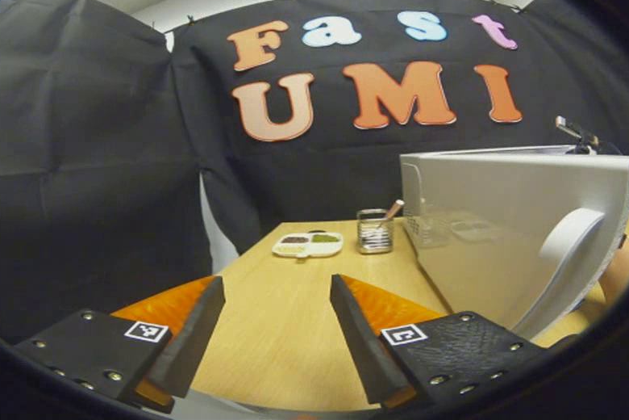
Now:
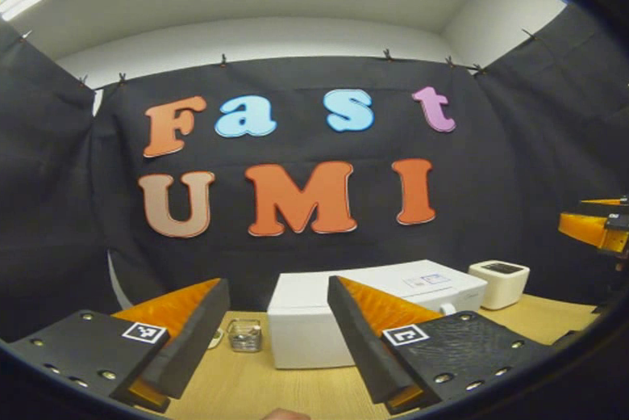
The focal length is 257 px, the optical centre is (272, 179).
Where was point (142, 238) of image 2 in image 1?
[235, 154]
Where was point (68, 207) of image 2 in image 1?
[159, 126]
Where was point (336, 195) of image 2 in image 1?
[432, 89]
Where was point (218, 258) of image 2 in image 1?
[325, 157]
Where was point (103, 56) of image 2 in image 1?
[166, 9]
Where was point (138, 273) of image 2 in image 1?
[229, 193]
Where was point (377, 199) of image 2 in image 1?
[468, 97]
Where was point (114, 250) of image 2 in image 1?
[207, 170]
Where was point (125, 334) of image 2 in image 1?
on the gripper
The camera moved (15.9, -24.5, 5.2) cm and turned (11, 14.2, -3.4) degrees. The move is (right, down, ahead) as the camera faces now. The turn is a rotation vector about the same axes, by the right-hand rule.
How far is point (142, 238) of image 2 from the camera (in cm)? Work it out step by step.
Same point in image 1: (235, 154)
Lens distortion: too large to triangulate
Depth: about 99.0 cm
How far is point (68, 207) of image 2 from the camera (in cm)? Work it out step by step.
Same point in image 1: (159, 126)
Lens distortion: too large to triangulate
Depth: about 85.5 cm
